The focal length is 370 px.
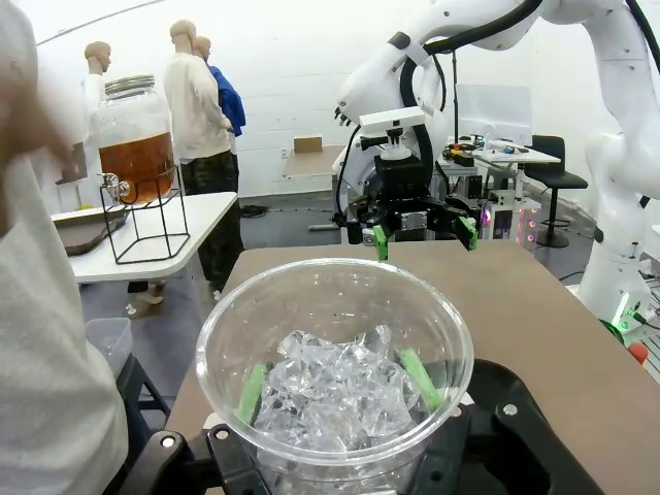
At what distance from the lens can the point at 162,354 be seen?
5.812 ft

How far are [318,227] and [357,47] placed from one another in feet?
5.95

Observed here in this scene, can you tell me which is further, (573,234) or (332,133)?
(332,133)

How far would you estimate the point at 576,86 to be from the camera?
8.776 feet

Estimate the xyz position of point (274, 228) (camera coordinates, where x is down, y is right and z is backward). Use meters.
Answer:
(-0.233, -0.544, -3.431)

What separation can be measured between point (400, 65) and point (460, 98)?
2.12 m

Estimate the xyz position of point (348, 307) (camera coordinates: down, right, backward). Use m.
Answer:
(0.023, 0.006, -0.158)

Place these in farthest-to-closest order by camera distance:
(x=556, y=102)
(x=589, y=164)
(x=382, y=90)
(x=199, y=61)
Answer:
1. (x=556, y=102)
2. (x=199, y=61)
3. (x=589, y=164)
4. (x=382, y=90)

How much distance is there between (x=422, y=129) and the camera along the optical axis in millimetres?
504

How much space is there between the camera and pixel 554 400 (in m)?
0.34

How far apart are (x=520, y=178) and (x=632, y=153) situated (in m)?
1.93

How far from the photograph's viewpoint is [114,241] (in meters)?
0.80

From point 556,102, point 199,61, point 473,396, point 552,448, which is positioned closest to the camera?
point 552,448

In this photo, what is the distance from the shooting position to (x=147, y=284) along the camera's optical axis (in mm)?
2113

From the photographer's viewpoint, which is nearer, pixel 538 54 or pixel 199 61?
pixel 199 61

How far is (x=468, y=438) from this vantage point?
0.10m

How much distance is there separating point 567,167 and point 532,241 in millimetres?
1176

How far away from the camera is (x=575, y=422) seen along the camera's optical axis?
31.1 cm

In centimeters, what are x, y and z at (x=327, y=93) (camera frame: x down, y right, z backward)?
(-158.9, -6.1, -348.2)

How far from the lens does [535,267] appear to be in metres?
0.64

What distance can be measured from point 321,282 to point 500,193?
2.63 metres

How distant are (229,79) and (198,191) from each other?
199.7 centimetres

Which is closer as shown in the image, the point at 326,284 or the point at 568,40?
the point at 326,284
